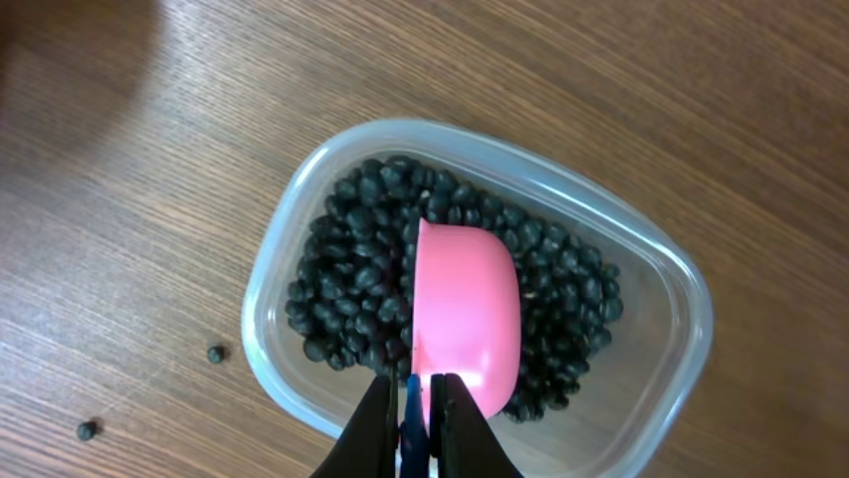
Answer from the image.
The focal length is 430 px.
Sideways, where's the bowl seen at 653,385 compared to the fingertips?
Right by 88 mm.
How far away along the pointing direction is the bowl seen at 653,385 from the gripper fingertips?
53 mm.
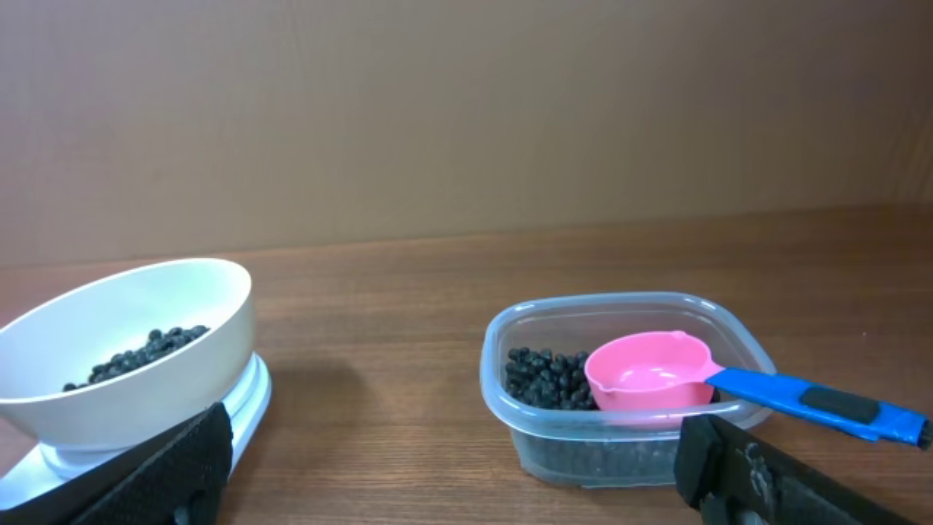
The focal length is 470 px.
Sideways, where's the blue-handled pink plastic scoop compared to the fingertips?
Right by 118 mm.
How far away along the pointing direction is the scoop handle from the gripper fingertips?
94 mm.
